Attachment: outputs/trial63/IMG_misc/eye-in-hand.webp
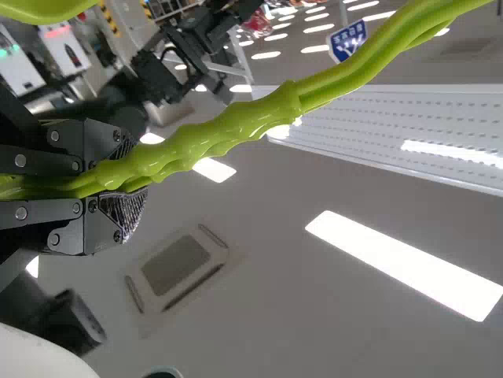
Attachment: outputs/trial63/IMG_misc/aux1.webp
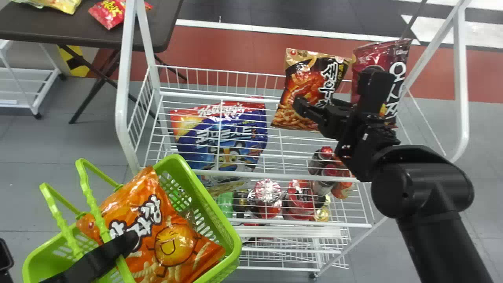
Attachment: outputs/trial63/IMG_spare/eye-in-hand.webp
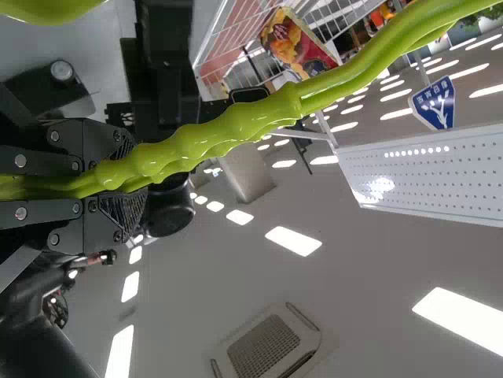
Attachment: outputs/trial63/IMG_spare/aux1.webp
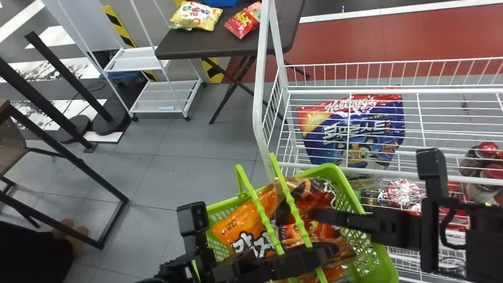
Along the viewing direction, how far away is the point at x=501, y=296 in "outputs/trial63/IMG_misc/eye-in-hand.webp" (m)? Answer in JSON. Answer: {"estimate_m": 1.45}
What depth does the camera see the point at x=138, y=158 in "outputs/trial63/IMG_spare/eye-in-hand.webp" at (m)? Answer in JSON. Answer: {"estimate_m": 0.13}
